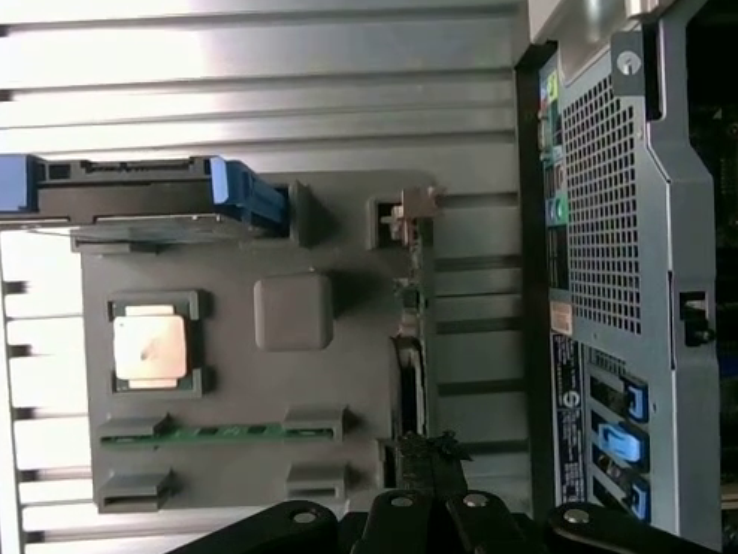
Going by depth from the camera, is the point at column 91, row 412 the nearer one relative to the point at column 664, row 257?
No.
Find the distance between the point at column 235, row 427 and the camera. (in cm) A rough figure will do. Answer in a sentence.
It's about 36 cm away.
depth of the point at column 726, row 203
(in cm) A rough figure will do. Tell me briefly.
Around 35 cm.
Does the gap between the lens and the point at column 678, row 356 exceed 30 cm?
No.
